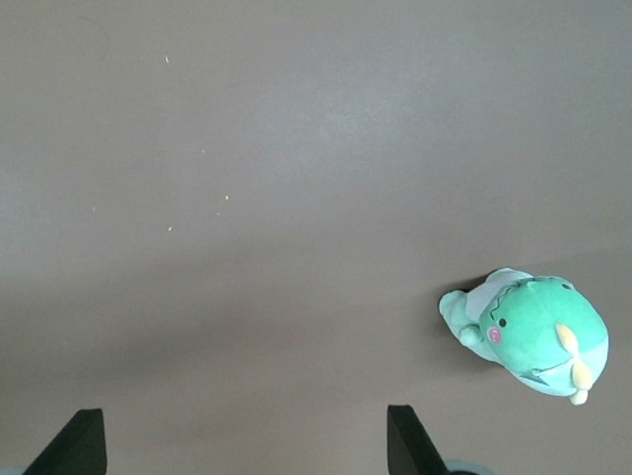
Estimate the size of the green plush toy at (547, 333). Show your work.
Physical span ≈ 15.5 cm
Edge pixels: (474, 287), (602, 367)
Span in the image = sqrt((602 - 474)^2 + (367 - 287)^2) = 151 px
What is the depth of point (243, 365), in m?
0.619
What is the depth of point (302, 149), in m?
0.581
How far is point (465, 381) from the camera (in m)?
0.615
